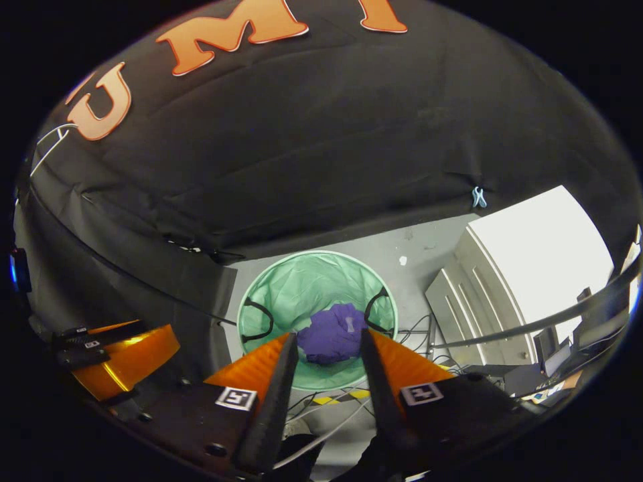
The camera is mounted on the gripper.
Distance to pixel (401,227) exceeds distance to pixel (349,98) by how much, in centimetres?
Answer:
61
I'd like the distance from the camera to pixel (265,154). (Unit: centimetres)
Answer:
61
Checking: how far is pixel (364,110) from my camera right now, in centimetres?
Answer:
52
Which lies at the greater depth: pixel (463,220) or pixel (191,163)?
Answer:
pixel (463,220)
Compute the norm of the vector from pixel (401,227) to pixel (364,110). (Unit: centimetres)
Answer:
73
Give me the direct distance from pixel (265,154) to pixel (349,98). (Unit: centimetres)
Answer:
32
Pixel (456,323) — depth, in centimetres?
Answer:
61
